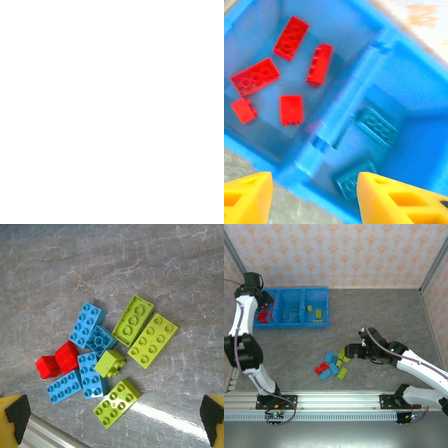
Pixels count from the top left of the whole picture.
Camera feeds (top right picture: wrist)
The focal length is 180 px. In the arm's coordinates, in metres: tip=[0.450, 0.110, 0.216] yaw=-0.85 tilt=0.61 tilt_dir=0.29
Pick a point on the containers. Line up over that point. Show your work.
Containers: pixel (375, 42)
Where the gripper would land: (280, 148)
Offset right in the image ≈ 0.101 m
Offset up in the image ≈ 0.129 m
Image right, in the arm's axes = (cos(yaw), sin(yaw)) = (cos(-0.85), sin(-0.85)) = (0.660, -0.751)
Image up, in the arm's axes = (-sin(yaw), cos(yaw)) = (0.751, 0.660)
Move = offset right × image right + offset up × image up = 0.101 × (0.660, -0.751) + 0.129 × (0.751, 0.660) = (0.164, 0.009) m
Target = tip + move = (0.450, 0.110) + (0.164, 0.009) = (0.614, 0.119) m
Distance to move = √(0.164² + 0.009²) = 0.164 m
Lined up before moving (within 0.02 m)? 0.164 ≥ 0.02, so no
